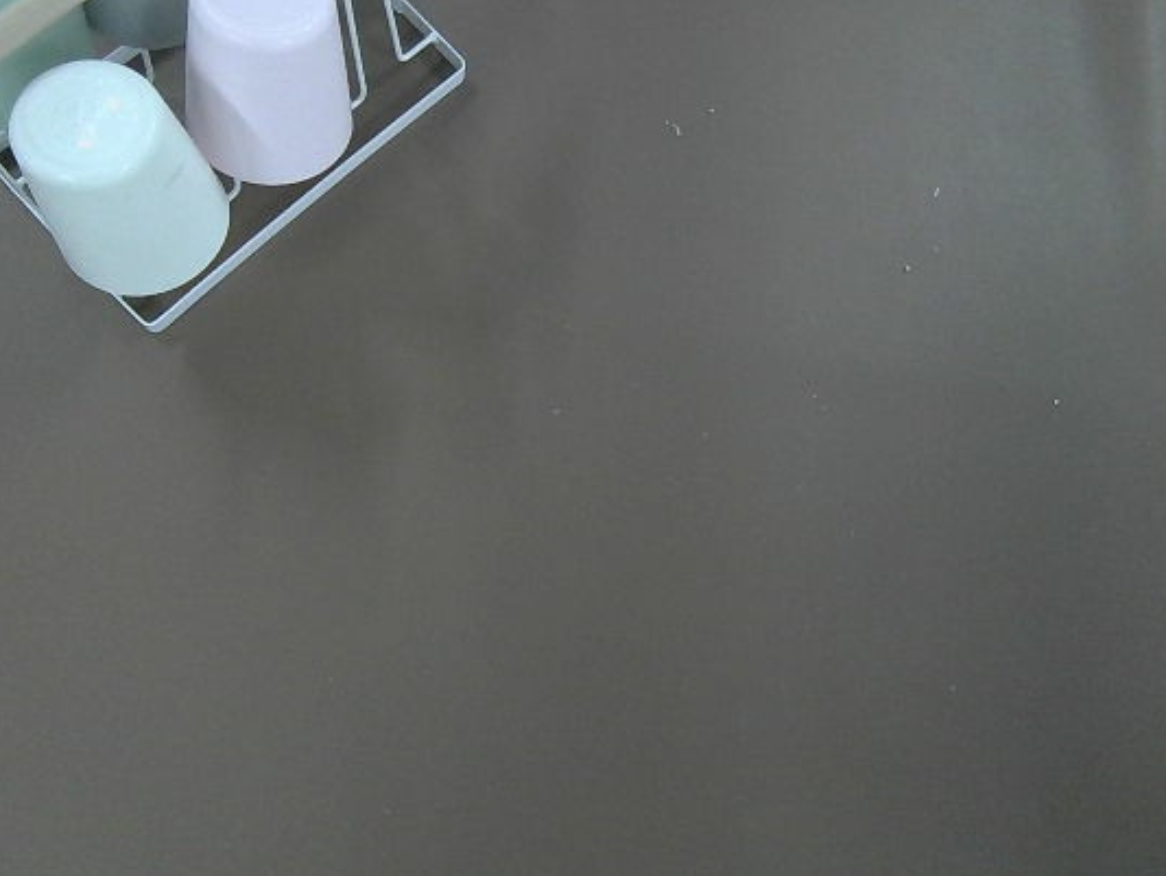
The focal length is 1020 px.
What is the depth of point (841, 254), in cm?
60.3
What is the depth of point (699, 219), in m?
0.59
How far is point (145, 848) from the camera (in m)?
0.48
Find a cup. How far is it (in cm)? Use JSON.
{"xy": [132, 204], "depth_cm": 40.1}
